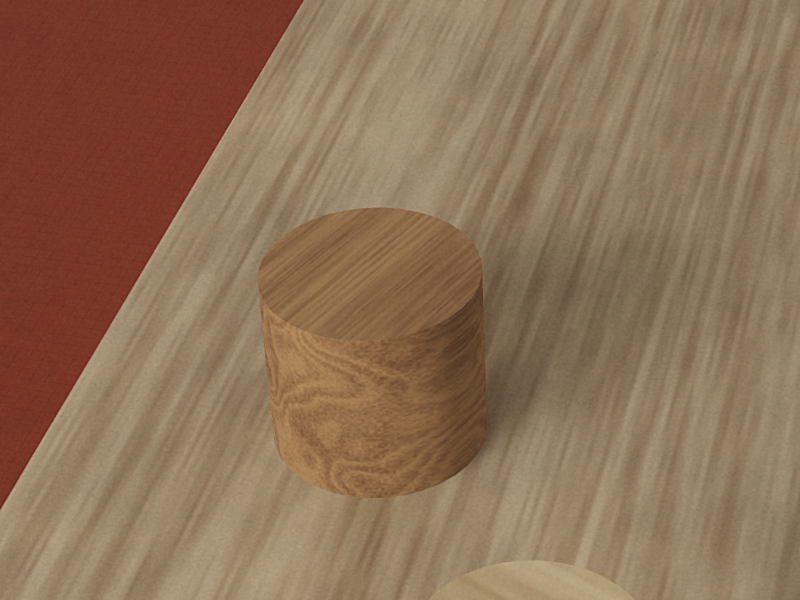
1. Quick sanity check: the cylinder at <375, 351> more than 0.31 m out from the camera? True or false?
true
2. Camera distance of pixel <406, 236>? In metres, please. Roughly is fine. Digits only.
0.54
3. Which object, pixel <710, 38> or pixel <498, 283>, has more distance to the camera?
pixel <710, 38>
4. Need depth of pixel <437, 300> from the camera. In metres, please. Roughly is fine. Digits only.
0.52
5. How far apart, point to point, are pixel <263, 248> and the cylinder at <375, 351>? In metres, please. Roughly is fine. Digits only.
0.11
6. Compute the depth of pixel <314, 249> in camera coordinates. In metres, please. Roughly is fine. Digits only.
0.54
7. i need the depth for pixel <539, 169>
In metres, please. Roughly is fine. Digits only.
0.64
